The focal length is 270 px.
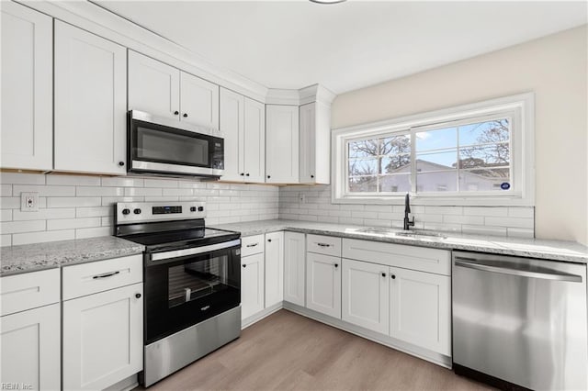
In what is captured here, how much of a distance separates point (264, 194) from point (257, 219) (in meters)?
0.34

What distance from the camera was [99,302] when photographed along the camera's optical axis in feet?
5.12

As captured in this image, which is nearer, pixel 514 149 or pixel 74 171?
pixel 74 171

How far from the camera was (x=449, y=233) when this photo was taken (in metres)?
2.45

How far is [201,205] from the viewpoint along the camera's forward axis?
107 inches

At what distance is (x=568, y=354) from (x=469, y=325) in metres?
0.48

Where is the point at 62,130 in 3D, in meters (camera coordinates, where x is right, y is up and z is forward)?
(-1.42, 0.40, 1.68)

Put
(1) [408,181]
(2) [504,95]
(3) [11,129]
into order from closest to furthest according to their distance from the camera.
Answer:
(3) [11,129] → (2) [504,95] → (1) [408,181]

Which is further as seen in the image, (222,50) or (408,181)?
(408,181)

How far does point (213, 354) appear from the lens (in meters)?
2.13

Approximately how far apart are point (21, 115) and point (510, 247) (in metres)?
3.04

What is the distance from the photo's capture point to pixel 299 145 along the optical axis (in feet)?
10.5

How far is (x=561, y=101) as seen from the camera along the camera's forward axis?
6.63ft

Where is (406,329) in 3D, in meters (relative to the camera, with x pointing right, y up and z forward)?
(0.88, -1.04, 2.11)

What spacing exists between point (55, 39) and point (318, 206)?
2.67 metres

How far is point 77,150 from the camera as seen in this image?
1.74m

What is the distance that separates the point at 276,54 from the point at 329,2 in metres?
0.84

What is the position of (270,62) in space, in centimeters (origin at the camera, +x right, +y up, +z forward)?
(-21, 121, 247)

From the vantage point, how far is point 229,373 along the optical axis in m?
1.91

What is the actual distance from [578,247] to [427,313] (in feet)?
3.43

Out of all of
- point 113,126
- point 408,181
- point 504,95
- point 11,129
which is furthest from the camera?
point 408,181

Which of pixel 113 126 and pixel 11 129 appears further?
pixel 113 126

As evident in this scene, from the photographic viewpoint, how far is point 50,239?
6.06ft
